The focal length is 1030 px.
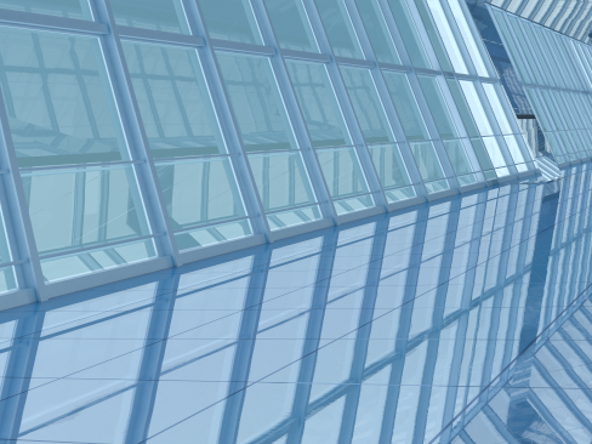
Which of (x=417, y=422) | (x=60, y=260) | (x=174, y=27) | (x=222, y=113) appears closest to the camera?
(x=417, y=422)

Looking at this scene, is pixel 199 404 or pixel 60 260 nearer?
pixel 199 404

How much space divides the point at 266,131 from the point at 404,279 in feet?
89.2

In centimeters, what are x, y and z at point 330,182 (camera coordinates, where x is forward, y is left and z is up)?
(3362, -108, 119)

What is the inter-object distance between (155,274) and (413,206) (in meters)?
7.48

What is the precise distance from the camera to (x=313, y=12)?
15.8 meters

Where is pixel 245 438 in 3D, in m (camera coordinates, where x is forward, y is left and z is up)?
(4.05, 0.17, -0.69)

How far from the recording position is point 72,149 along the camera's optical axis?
1619 inches

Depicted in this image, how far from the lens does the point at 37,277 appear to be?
8.29 m

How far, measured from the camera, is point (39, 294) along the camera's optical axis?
27.1 feet

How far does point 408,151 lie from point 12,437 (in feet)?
44.6

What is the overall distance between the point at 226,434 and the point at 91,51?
38.0m

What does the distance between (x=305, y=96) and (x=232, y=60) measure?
130 inches

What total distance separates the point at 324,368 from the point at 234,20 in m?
32.3

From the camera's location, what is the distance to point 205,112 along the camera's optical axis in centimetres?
3657

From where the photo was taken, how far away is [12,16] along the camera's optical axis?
8.90m

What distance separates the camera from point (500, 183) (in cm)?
2148

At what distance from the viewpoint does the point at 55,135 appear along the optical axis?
137 feet

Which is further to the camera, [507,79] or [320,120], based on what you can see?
[320,120]

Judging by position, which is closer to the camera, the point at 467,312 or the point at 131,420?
the point at 131,420

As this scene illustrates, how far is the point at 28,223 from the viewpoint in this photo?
8342 millimetres

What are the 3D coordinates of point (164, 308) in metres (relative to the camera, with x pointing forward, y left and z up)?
(7.42, 0.87, -0.52)

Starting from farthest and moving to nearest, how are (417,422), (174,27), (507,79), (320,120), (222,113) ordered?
(174,27), (320,120), (507,79), (222,113), (417,422)
